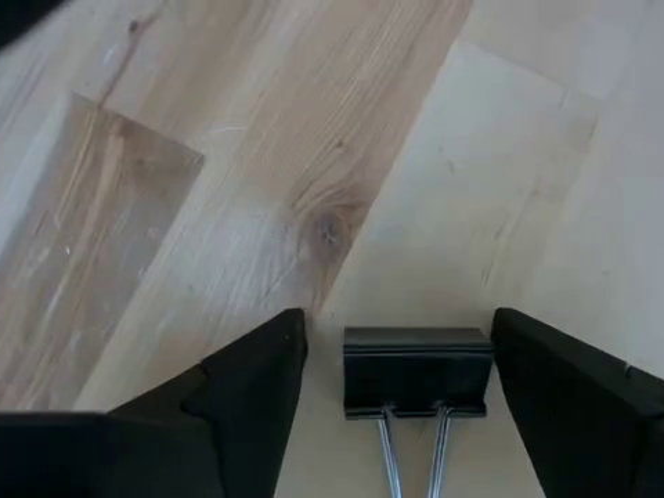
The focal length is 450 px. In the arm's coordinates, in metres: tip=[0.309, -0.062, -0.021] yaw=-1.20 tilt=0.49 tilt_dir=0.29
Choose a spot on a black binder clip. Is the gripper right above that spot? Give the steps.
Black binder clip: at (417, 367)
Going straight down, the gripper lands at: (403, 331)
Gap right in the picture: about 0.001 m
Gap up in the picture: about -0.007 m
Picture right, in the arm's axes = (cos(yaw), sin(yaw)) = (cos(-1.20), sin(-1.20)) = (0.362, -0.932)
Picture up, in the arm's axes = (-sin(yaw), cos(yaw)) = (0.932, 0.362)
Move = gap right * picture right + gap up * picture up = 0.001 * (0.362, -0.932) + (-0.007) * (0.932, 0.362) = (-0.006, -0.003) m
Goal = tip + move = (0.309, -0.062) + (-0.006, -0.003) = (0.303, -0.065) m
Length of the move = sqrt((-0.006)^2 + (-0.003)^2) = 0.007 m
Lined up (within 0.02 m)? 0.007 < 0.02, so yes
